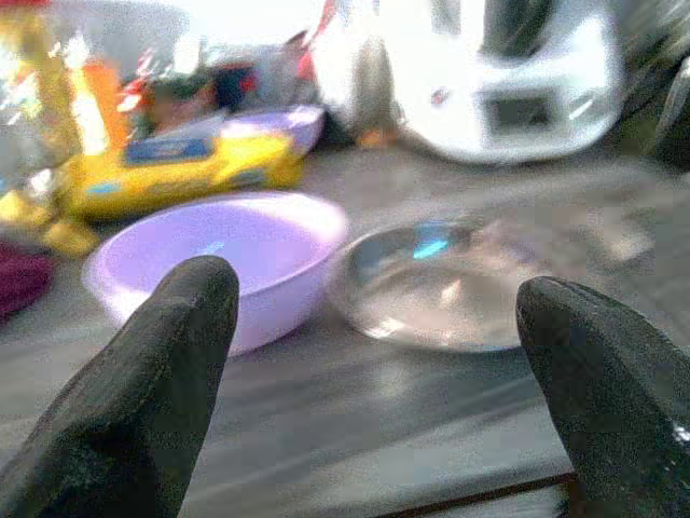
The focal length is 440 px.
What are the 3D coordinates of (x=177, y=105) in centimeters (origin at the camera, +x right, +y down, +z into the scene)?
(-23.9, -21.2, 60.7)

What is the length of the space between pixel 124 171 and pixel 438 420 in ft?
1.293

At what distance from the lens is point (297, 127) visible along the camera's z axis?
1.956 ft

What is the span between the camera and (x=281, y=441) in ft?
0.682

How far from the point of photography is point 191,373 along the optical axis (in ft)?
0.242

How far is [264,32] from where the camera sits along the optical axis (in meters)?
0.725

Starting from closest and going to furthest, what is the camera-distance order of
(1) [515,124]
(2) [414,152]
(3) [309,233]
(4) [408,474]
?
1. (4) [408,474]
2. (3) [309,233]
3. (1) [515,124]
4. (2) [414,152]

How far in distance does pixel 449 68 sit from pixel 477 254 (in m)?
0.351

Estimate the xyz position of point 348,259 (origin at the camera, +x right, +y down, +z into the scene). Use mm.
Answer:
(1, 2, 310)

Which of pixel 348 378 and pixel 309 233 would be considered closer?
pixel 348 378

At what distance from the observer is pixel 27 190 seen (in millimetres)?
523

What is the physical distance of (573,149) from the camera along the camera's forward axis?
1.817 feet

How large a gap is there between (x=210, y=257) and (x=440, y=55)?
22.69 inches

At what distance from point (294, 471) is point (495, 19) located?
57.7 cm

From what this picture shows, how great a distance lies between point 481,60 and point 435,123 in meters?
0.120

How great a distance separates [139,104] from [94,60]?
2.96 inches

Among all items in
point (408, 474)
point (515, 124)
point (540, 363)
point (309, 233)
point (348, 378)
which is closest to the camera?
point (540, 363)

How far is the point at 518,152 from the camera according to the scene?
547 mm

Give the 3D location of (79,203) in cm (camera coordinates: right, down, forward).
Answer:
(-26.3, -5.2, 42.3)

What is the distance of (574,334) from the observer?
7.8cm

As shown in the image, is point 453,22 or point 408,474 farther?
point 453,22

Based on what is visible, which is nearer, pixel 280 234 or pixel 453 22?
pixel 280 234

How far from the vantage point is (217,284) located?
87 millimetres
